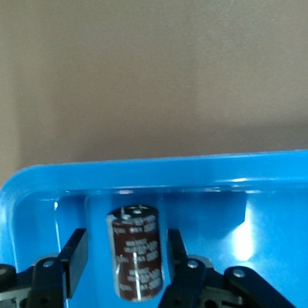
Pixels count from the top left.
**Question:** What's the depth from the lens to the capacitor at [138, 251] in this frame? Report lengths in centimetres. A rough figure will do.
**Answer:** 13 cm

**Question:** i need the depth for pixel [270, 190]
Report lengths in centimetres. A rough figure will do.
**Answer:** 14 cm

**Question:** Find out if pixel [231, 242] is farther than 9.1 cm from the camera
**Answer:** yes

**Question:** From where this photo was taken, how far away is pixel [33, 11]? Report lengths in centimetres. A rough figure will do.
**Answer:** 15 cm

